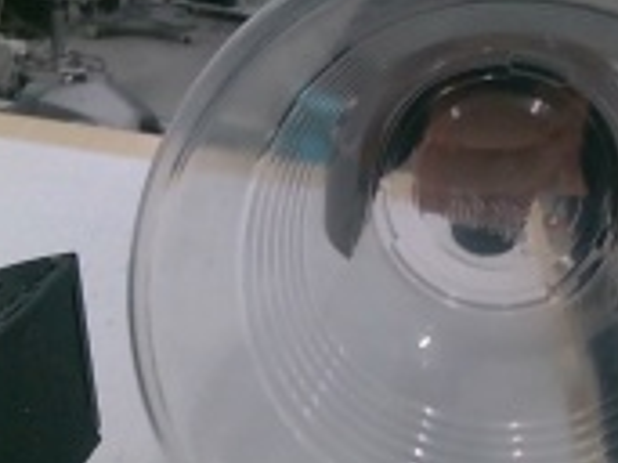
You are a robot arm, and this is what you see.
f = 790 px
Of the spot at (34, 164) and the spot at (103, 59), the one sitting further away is the spot at (103, 59).
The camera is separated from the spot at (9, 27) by 3.21 meters.
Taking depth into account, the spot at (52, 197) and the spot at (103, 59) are 3.21 meters apart.
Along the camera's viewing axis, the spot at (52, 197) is 0.51 meters out.
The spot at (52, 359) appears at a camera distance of 0.09 meters.
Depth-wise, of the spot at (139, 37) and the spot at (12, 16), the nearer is the spot at (12, 16).
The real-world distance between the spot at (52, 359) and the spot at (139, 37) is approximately 4.27 meters.
